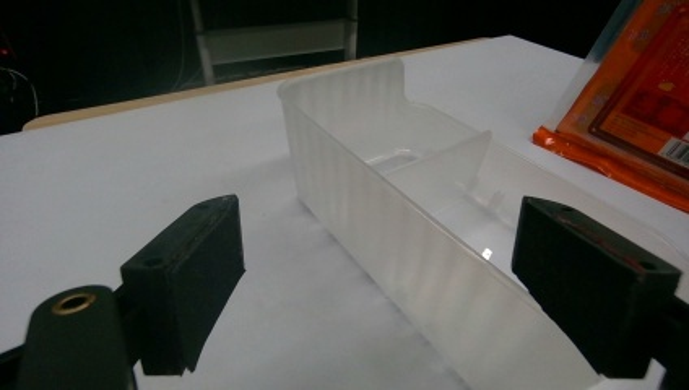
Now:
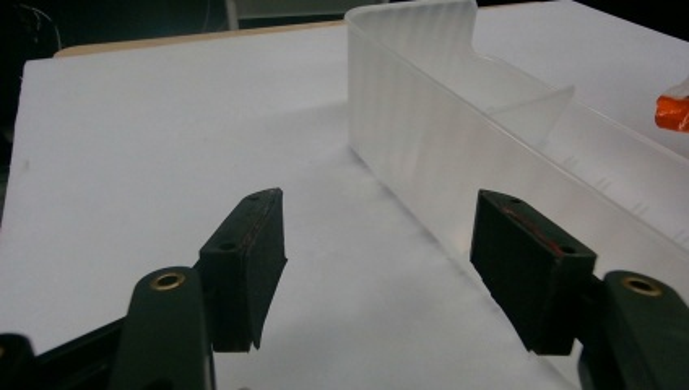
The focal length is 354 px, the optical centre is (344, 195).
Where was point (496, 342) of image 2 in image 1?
[427, 373]
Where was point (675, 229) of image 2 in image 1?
hidden
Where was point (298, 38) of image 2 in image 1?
[256, 93]
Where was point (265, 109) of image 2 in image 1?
[223, 167]
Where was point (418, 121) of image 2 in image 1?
[342, 180]
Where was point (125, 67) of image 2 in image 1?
[92, 135]
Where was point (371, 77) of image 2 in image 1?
[304, 140]
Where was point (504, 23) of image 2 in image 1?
[449, 62]
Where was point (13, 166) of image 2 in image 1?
out of view
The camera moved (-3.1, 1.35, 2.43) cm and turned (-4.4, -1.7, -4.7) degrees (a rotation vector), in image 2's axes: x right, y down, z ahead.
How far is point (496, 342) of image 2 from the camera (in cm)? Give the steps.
Match in image 1: (427, 373)
Lens distortion: small
Corrected for the turn = (427, 373) rotated by (4.4, 1.7, 4.7) degrees = (422, 348)
Disparity in x = 422 − 496 = -74 px
Pixels from centre = 422 − 344 = 78 px
Depth = (focal length × move right − pixels from centre × move ahead) / disparity = (354 × (-3.1) − 78 × 2.43) / (-74) = (-1097.4 − 189.54) / (-74) = -1286.94 / (-74) = 17.4 cm
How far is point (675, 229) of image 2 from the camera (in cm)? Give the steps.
Match in image 1: hidden, so can't triangulate
Depth ≈ 21.2 cm
